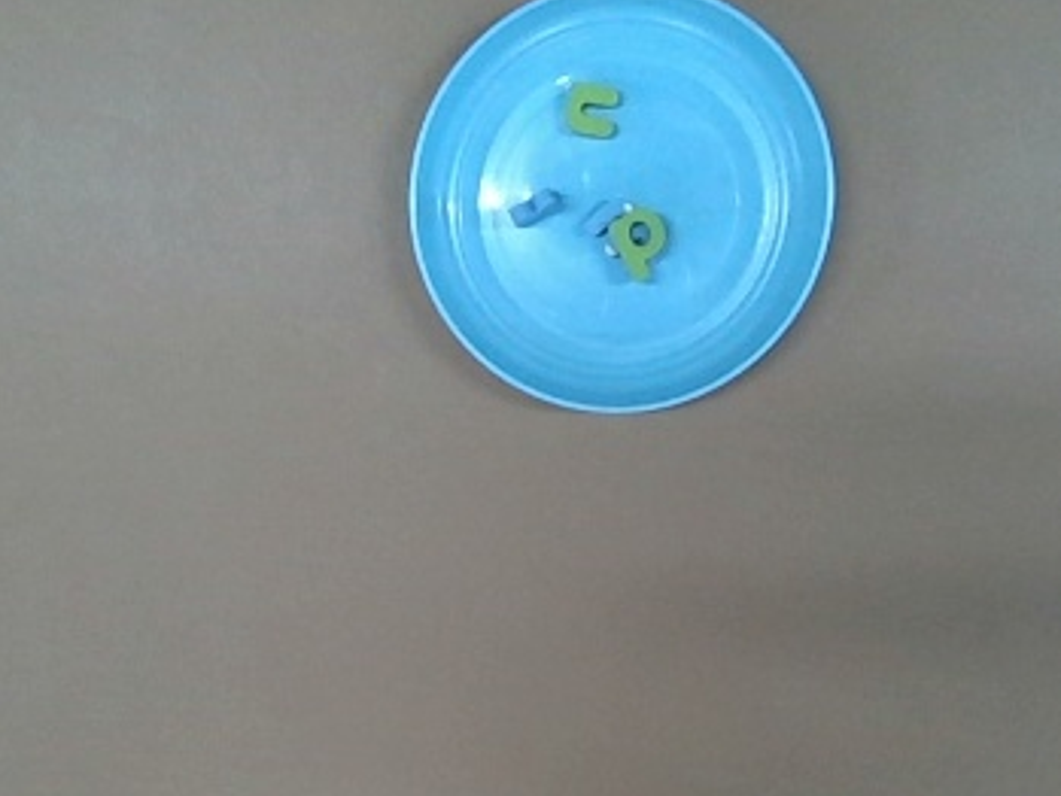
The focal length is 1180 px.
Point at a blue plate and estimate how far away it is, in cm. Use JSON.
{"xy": [737, 281], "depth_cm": 57.4}
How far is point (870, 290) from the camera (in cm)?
58.0
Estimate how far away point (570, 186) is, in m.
0.575
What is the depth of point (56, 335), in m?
0.611
